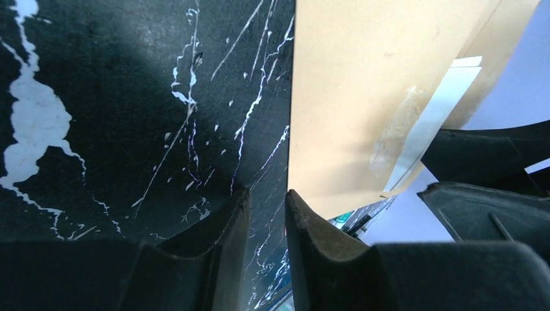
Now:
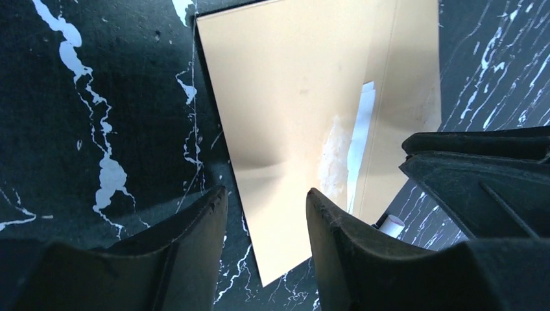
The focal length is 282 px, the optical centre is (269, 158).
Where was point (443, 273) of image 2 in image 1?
on the gripper
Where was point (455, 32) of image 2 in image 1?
out of view
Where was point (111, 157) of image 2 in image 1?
[37, 78]
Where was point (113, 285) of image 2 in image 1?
on the gripper
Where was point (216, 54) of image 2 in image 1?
out of view
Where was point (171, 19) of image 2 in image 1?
out of view
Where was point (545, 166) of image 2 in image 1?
moved
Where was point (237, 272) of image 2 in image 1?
hidden
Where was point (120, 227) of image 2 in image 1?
[58, 212]
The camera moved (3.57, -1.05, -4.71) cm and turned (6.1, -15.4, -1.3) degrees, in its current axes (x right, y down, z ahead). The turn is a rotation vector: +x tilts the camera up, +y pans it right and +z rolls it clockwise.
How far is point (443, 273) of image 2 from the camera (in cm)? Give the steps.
In image 1: it moves with the camera, so can't triangulate
Depth ~ 3.7 cm
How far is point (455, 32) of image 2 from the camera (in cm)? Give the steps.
In image 1: out of view, so can't triangulate
Depth ~ 19.0 cm
